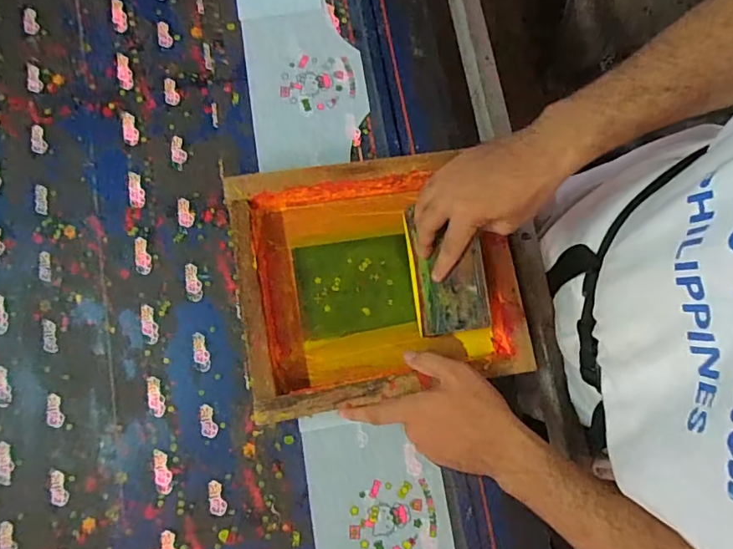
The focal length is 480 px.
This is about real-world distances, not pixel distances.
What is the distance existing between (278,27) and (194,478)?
1.739 ft

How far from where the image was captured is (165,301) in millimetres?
525

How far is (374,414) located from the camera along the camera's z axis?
1.510ft

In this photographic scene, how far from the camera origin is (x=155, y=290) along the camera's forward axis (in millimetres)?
526

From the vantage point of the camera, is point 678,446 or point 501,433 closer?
point 678,446

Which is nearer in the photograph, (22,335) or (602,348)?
(602,348)

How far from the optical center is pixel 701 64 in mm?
328

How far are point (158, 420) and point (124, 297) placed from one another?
0.452ft

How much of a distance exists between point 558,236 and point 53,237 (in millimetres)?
567

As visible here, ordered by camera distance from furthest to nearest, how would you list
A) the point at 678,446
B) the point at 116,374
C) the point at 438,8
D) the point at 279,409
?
1. the point at 438,8
2. the point at 116,374
3. the point at 279,409
4. the point at 678,446

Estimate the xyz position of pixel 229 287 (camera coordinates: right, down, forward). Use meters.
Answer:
(-0.150, 0.015, 0.528)

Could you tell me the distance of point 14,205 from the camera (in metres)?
0.54

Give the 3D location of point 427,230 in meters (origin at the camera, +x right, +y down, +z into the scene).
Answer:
(0.058, -0.043, 0.460)

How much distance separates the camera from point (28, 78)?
0.58 m

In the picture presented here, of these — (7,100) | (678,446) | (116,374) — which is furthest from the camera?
(7,100)

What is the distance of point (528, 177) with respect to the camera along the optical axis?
15.52 inches

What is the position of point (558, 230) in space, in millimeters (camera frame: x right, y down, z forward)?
(222, -51, 552)

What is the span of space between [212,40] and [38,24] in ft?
0.69

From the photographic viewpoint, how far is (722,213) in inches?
10.77

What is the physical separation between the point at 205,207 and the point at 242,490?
12.12 inches

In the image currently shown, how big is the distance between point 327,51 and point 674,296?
1.566ft

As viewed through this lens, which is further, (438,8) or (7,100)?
(438,8)

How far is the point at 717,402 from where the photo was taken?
0.27 meters
